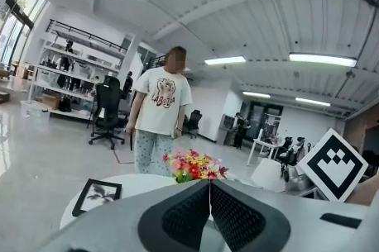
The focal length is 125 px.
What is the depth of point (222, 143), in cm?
498.2
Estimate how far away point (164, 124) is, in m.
1.065
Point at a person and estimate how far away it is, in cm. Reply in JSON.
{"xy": [160, 111], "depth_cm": 103.8}
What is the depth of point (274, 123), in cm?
509.0
